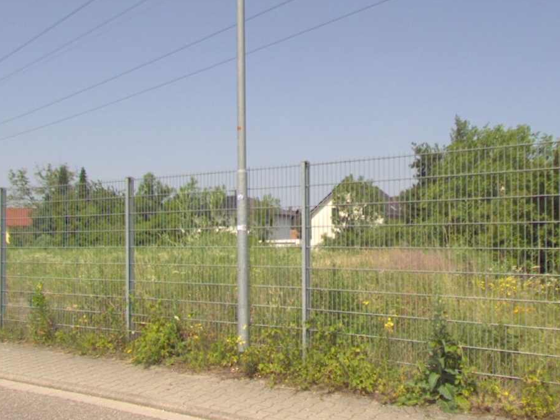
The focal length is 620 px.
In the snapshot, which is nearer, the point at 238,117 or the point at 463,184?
the point at 238,117

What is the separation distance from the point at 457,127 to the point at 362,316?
142ft

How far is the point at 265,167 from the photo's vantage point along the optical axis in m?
6.39

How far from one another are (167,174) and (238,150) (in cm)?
122

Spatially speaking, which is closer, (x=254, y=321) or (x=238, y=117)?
(x=238, y=117)

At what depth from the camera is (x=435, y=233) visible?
29252mm

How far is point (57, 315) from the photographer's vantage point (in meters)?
9.16

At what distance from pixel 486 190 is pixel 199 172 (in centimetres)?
2263

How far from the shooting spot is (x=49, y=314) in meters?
8.51

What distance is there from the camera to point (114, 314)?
7.30m

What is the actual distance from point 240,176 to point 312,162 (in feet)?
2.47

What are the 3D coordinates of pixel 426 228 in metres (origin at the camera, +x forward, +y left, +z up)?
(28.43, -6.81, -0.85)

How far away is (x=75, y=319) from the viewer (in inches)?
318

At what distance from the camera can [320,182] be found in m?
5.99

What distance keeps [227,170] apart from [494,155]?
25503mm

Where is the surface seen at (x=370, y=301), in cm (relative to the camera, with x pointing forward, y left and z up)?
(587, -87, -85)

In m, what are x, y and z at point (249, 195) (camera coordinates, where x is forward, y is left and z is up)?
(6.41, 0.32, 0.15)

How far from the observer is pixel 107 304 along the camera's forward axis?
8.38 meters

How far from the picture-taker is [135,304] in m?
7.37

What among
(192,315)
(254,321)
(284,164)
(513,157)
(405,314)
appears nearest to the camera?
(405,314)

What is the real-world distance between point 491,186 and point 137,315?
2269 cm

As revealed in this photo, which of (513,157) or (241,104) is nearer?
(241,104)

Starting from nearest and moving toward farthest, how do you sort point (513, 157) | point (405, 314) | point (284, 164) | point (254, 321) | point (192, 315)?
point (405, 314) < point (284, 164) < point (192, 315) < point (254, 321) < point (513, 157)
